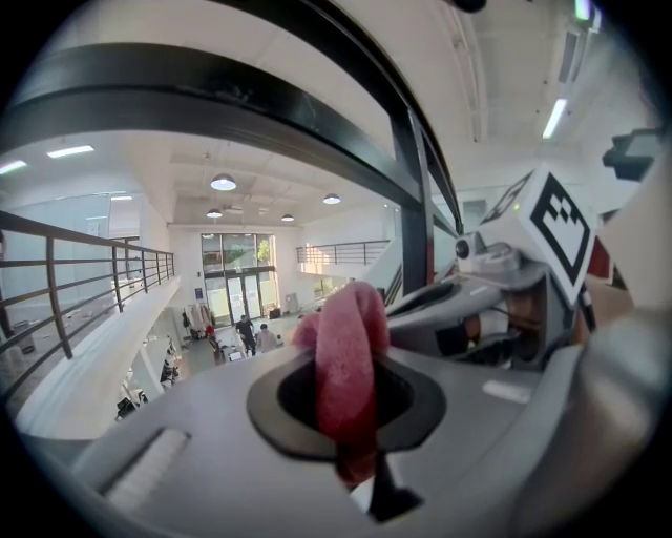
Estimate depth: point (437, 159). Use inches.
Roughly 13.5 inches.
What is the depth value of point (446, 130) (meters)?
Roughly 2.501 meters.
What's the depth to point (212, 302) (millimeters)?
5542 millimeters, roughly.
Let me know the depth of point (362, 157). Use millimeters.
I'd estimate 115 millimeters.
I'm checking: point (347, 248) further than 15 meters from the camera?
No
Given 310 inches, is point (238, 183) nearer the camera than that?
Yes
